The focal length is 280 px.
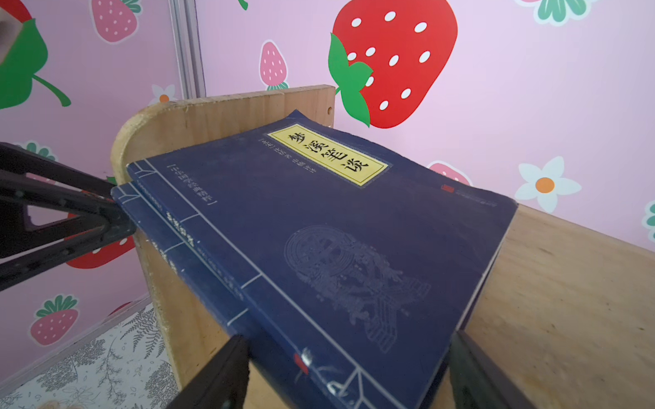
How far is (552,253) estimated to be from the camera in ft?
0.547

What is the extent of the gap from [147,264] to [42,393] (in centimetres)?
52.9

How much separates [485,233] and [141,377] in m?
0.620

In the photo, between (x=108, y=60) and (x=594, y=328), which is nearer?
(x=594, y=328)

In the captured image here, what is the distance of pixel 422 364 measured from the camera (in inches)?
3.40

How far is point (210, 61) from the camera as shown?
0.577m

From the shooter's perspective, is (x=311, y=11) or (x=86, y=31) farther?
(x=86, y=31)

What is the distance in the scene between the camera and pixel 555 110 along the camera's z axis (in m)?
0.281

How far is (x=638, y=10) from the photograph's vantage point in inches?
8.70

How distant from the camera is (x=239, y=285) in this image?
4.31 inches

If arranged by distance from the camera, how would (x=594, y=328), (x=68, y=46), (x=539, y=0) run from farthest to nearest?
(x=68, y=46) > (x=539, y=0) > (x=594, y=328)

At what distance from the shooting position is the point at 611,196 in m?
0.279

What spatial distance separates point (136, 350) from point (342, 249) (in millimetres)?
614

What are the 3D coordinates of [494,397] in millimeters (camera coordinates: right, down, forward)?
(40, 43, 66)

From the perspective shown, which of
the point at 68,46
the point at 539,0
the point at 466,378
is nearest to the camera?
the point at 466,378

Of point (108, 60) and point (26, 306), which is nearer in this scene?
point (108, 60)

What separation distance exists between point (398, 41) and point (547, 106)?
193mm

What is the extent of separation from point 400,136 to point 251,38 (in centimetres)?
31.8

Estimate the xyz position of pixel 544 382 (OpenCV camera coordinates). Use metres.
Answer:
(0.083, 0.064, 0.103)

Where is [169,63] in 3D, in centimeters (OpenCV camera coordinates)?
(-31.1, -26.3, 56.9)

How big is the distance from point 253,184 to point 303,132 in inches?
3.00

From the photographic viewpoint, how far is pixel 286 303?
10.3cm

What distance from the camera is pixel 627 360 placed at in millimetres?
111
